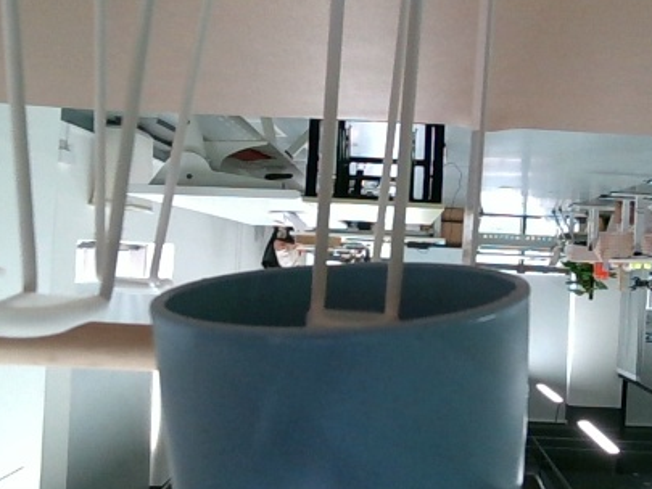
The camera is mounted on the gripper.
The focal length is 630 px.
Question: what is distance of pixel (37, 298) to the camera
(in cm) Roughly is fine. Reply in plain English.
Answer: The camera is 19 centimetres from pixel (37, 298).

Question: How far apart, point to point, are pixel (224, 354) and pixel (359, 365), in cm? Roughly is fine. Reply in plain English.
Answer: Close to 2 centimetres.

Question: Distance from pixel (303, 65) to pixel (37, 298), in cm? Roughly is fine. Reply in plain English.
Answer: It's about 30 centimetres.

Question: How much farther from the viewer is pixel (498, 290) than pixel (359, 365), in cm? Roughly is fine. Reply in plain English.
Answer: Approximately 5 centimetres.

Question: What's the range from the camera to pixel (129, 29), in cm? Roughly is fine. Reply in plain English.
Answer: Depth: 40 centimetres.

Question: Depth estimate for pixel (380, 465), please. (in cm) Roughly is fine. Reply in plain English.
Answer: Depth: 10 centimetres.

